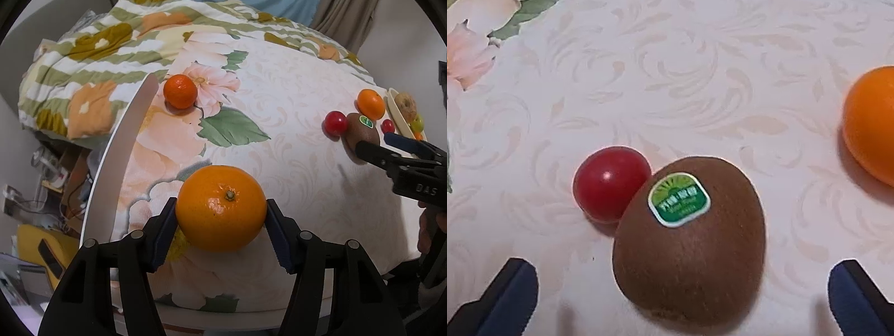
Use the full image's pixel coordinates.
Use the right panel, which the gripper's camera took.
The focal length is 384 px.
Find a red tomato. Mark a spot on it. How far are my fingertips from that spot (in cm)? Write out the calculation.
Where the fingertips would meet: pixel (684, 266), depth ≈ 12.9 cm
Red tomato: pixel (612, 184), depth ≈ 14.4 cm
Ahead = object depth − fingertip depth = 14.4 − 12.9 = 1.5 cm
Right of the fingertips ≈ -2.7 cm
Down from the fingertips ≈ -2.8 cm
Straight-line distance = √(ahead² + right² + down²) = √(1.5² + (-2.7)² + (-2.8)²) = 4.2 cm
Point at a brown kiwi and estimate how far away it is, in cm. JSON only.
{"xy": [690, 240], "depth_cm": 11.5}
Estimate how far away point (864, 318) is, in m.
0.084
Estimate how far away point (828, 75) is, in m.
0.197
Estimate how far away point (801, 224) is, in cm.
15.6
